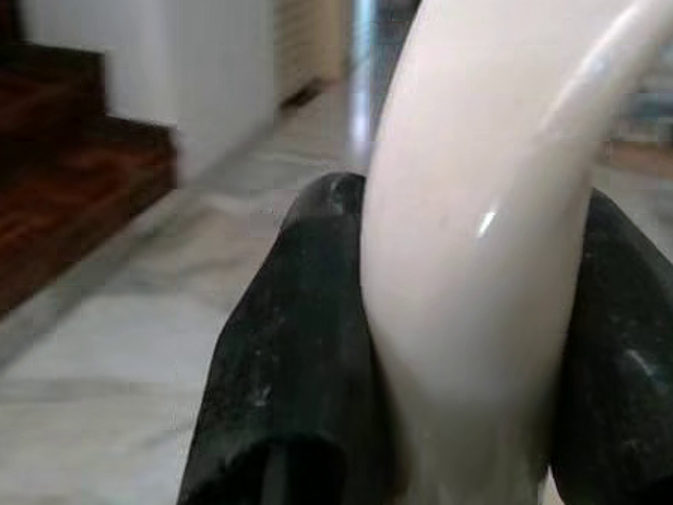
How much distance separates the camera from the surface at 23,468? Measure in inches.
Maybe 37 inches.
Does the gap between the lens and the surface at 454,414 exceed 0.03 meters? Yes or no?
yes
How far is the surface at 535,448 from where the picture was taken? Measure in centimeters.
It's 7 centimeters away.
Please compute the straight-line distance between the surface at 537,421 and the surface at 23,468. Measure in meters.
Roughly 1.04 meters.
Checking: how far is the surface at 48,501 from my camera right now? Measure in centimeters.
Its depth is about 90 centimeters.
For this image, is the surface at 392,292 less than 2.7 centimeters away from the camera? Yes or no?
no
